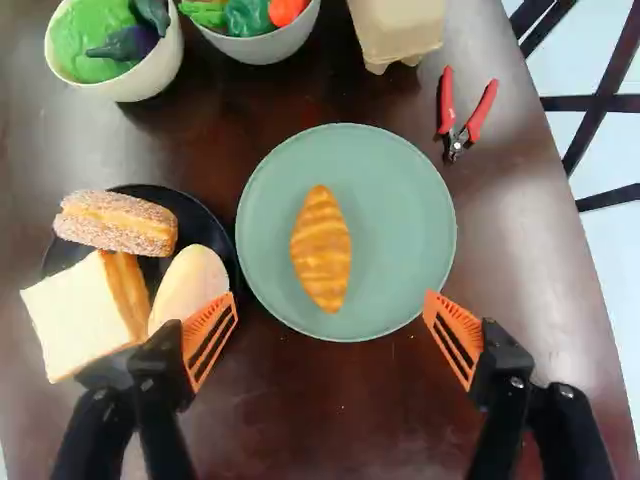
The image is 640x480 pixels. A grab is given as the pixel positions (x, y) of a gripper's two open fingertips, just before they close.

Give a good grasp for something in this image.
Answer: [[430, 111], [493, 123]]

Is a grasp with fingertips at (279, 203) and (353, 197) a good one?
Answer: No

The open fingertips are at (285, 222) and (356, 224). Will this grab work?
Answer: Yes

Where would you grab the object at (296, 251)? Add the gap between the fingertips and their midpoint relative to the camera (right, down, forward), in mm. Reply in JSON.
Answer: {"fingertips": [[282, 248], [358, 249]], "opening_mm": 89, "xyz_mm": [-10, 0, 279]}

